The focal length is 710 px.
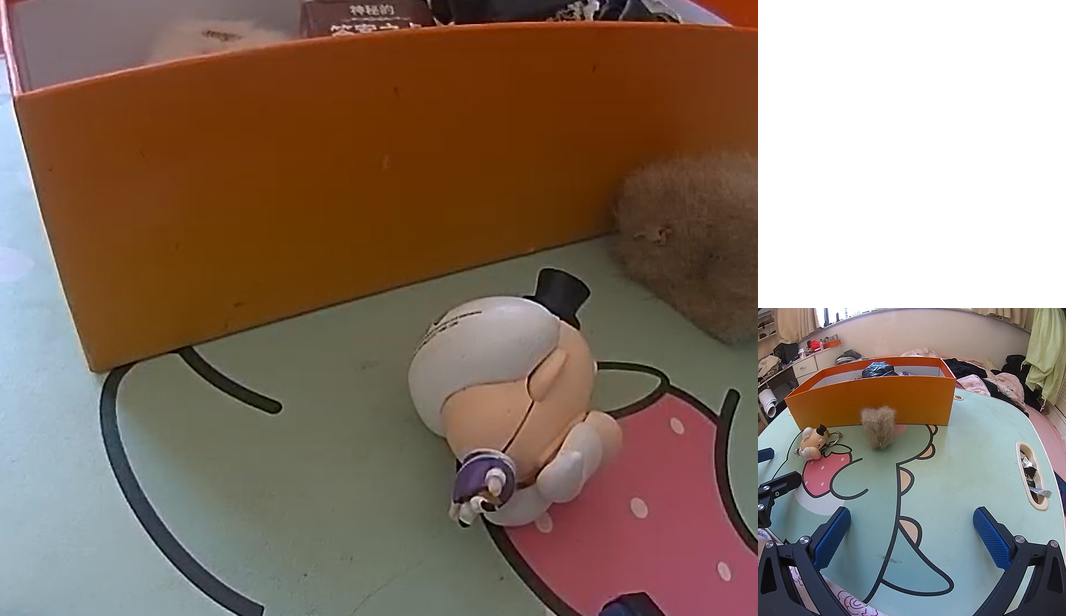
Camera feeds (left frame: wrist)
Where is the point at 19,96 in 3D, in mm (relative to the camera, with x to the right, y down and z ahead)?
(-54, -34, 95)

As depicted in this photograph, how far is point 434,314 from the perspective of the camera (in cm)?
16.7

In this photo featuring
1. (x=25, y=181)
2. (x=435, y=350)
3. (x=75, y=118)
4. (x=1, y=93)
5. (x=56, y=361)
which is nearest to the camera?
(x=75, y=118)

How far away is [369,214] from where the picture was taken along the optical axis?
0.147 metres

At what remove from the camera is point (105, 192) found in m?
0.113

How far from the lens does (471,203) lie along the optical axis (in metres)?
0.159

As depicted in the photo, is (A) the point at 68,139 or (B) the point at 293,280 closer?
(A) the point at 68,139

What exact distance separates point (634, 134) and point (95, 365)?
0.456 ft

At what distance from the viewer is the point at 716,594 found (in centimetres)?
11.9

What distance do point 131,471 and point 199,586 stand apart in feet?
0.093

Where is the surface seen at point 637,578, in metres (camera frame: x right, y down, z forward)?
(0.050, 0.049, 0.121)

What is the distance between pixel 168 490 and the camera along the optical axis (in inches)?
4.97

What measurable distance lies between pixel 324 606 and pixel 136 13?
0.186 metres

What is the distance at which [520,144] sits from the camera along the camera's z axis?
15.2 centimetres

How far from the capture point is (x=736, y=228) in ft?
0.496

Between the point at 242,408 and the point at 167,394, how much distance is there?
0.054 feet

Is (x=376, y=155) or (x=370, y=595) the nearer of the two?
(x=370, y=595)

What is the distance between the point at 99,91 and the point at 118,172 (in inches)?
0.63

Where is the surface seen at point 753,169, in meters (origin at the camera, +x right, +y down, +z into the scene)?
(0.094, -0.036, 0.157)

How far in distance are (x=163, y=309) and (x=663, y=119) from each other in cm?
13.1

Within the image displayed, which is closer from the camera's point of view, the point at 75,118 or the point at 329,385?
the point at 75,118

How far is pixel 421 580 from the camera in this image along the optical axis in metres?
0.118

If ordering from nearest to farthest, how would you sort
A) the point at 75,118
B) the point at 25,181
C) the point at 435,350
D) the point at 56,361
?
the point at 75,118
the point at 435,350
the point at 56,361
the point at 25,181
